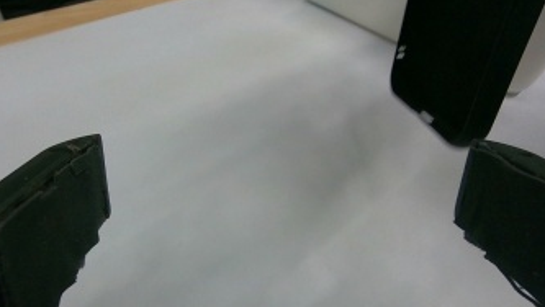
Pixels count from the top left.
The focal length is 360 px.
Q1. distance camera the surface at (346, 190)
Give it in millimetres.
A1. Somewhere near 237 millimetres.

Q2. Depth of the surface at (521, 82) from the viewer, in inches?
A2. Looks like 12.8 inches.

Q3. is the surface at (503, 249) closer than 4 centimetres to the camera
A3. Nope

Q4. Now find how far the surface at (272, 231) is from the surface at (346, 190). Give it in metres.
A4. Approximately 0.059 metres.

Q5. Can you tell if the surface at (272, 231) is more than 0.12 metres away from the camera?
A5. Yep

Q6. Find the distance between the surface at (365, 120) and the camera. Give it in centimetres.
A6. Close to 29.1 centimetres.

